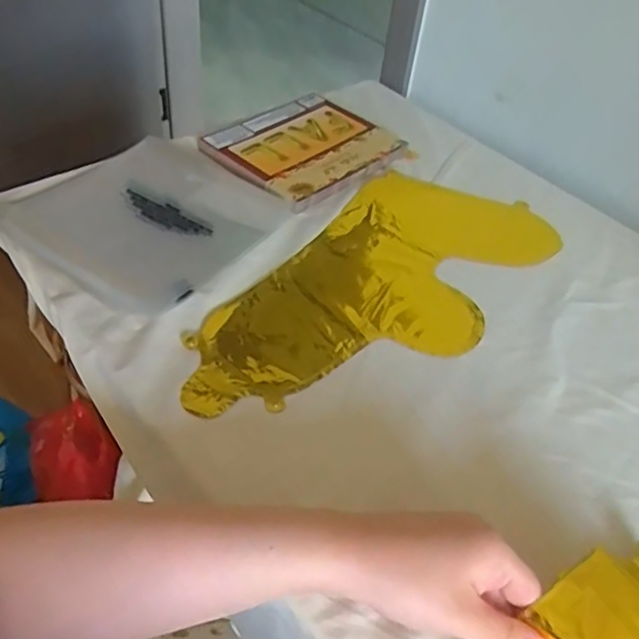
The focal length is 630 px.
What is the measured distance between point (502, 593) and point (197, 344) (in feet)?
0.995

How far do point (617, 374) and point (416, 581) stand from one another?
12.29 inches

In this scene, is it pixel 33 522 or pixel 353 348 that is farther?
pixel 353 348

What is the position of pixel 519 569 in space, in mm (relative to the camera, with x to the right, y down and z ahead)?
(114, 142, 358)

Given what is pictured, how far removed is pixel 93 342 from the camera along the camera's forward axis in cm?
53.5

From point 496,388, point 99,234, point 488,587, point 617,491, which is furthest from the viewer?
point 99,234

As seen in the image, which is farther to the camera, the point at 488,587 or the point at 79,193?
the point at 79,193

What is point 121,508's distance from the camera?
37.6cm

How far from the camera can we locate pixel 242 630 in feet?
1.955

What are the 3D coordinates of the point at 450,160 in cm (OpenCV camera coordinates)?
(16.5, -20.0, 79.6)

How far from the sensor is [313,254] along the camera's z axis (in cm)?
63.9

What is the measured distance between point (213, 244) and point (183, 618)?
1.181 feet

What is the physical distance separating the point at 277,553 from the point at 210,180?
47.1cm

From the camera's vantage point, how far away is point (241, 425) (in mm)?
479

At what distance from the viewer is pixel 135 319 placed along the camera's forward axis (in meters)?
0.548

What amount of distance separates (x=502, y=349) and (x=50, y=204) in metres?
0.482

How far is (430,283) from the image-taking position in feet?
2.040

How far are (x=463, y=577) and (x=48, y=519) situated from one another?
23.9 cm

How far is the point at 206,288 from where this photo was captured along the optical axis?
0.584m

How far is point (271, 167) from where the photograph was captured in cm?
72.4

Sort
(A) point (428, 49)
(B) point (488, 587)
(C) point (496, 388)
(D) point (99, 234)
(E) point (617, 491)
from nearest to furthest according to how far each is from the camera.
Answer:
(B) point (488, 587)
(E) point (617, 491)
(C) point (496, 388)
(D) point (99, 234)
(A) point (428, 49)

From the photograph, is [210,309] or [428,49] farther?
[428,49]

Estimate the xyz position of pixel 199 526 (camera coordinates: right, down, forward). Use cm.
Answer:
(-6.8, 11.7, 35.7)
